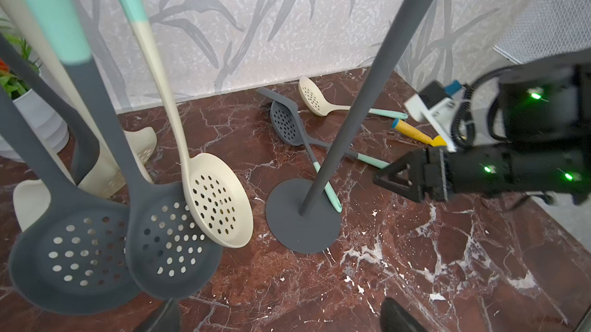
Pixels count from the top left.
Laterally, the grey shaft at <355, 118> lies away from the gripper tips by 3.1 inches to the right.
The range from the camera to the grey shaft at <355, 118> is 9.7 inches.
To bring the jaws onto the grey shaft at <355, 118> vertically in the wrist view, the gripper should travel 1.2 inches up.
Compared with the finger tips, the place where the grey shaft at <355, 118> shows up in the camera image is higher.
